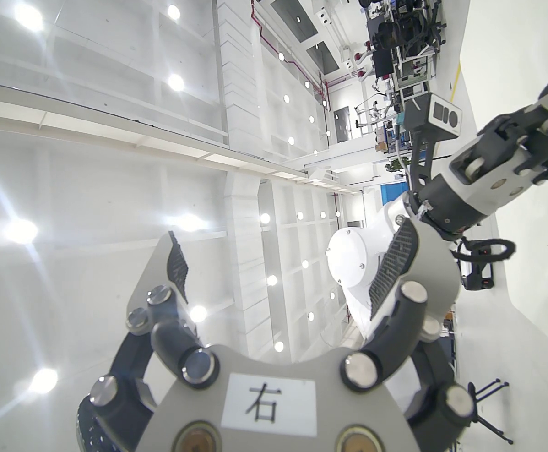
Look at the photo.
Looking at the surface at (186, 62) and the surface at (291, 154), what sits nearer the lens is the surface at (186, 62).
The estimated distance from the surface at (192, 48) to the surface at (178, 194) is 2.64 m.
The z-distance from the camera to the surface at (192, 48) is 3.60 m.
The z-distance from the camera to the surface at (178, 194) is 3.49 m.
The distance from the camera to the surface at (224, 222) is 4.12 m.
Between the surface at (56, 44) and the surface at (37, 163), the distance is 1.45 m.
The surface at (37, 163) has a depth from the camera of 2.19 m.
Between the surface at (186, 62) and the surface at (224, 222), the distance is 2.84 m.
